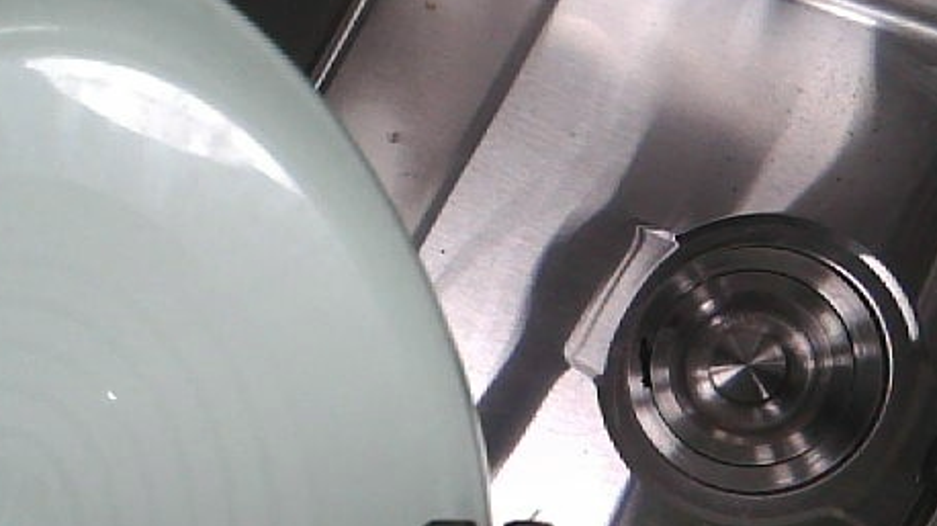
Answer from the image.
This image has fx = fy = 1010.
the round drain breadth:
113 mm
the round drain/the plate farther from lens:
the round drain
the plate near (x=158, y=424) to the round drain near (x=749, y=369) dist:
314 mm
